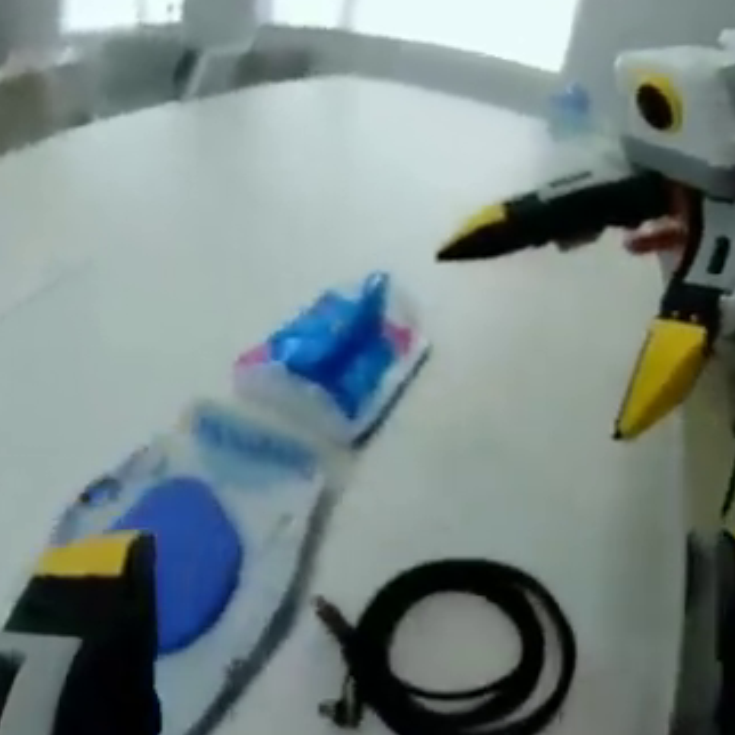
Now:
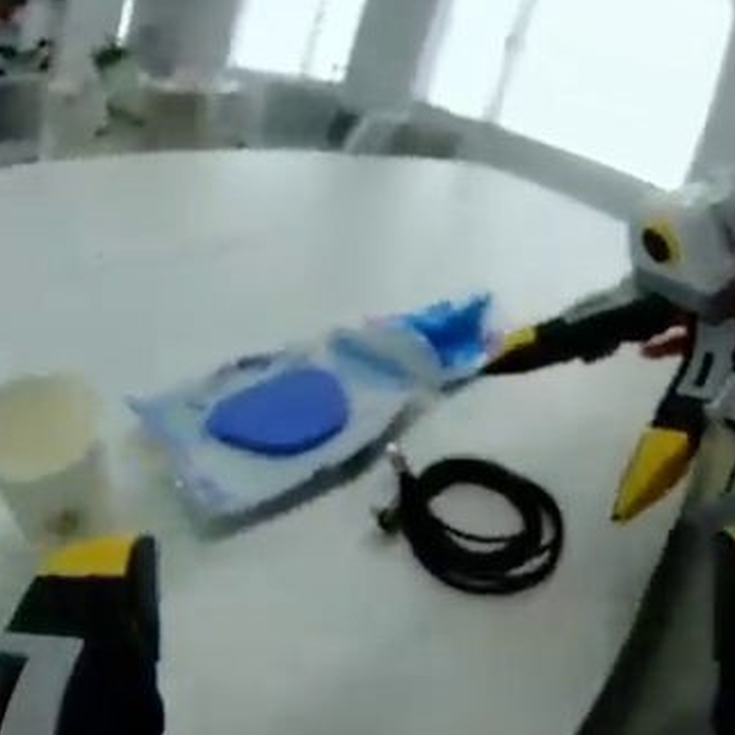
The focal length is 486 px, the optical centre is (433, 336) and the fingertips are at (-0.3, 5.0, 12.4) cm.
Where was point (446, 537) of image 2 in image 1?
[421, 705]
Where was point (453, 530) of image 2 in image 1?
[427, 694]
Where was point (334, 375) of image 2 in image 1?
[210, 486]
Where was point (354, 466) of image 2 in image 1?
[274, 635]
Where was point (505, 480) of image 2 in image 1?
[479, 576]
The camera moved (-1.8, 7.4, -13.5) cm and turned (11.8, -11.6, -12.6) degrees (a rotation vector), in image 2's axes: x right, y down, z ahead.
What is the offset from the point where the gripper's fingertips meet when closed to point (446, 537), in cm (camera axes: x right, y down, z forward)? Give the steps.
Match in image 1: (421, 705)
Lens distortion: too large to triangulate
Depth by eye: about 26.2 cm
Right of the camera: about 0.8 cm
Down from the camera: about 11.6 cm
From the fingertips = (right, down, depth) - fingertips = (0.8, 11.6, 26.2) - (-0.3, 5.0, 12.4) = (1.1, 6.6, 13.8) cm
Would closing now pinch that exact spot? no
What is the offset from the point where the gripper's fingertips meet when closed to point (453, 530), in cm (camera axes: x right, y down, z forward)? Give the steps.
Match in image 1: (427, 694)
Lens distortion: too large to triangulate
Depth by eye: about 26.7 cm
Right of the camera: about 1.2 cm
Down from the camera: about 11.3 cm
From the fingertips = (right, down, depth) - fingertips = (1.2, 11.3, 26.7) - (-0.3, 5.0, 12.4) = (1.5, 6.3, 14.3) cm
Would closing now pinch that exact spot? no
